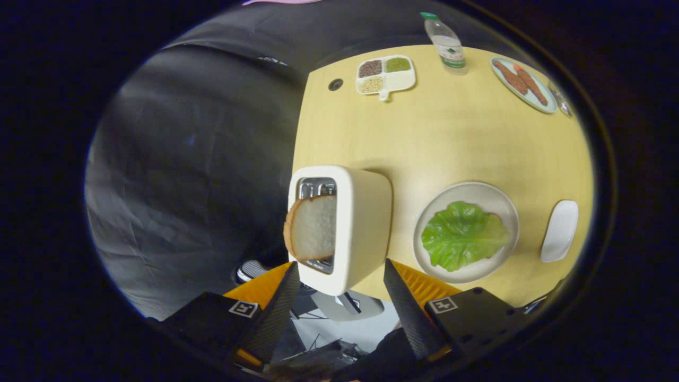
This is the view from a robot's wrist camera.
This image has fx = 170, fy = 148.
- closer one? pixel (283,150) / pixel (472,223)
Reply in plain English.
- It's pixel (472,223).
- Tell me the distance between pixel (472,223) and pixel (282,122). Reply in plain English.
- It comes to 73.7 centimetres.
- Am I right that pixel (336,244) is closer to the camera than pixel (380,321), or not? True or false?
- True.
